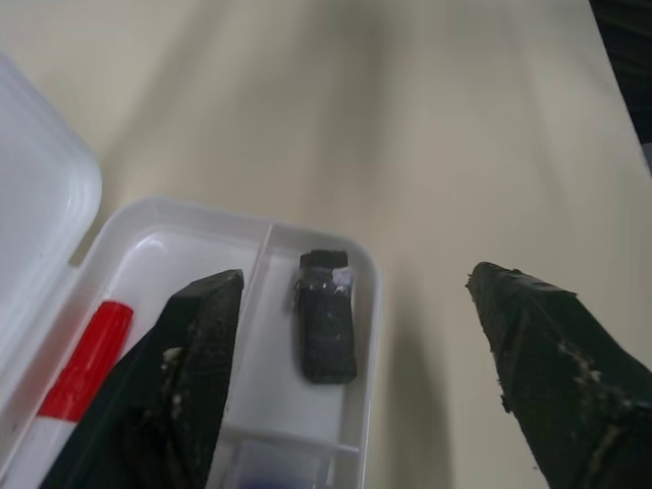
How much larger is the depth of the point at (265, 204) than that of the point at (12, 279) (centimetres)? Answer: 4.9 cm
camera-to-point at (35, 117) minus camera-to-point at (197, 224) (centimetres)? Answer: -3.6 cm
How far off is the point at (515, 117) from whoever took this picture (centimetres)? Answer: 20.0 cm
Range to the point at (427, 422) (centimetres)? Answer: 12.1 cm
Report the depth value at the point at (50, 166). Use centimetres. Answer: 11.1 cm
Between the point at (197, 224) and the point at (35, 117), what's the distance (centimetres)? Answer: 5.5 cm
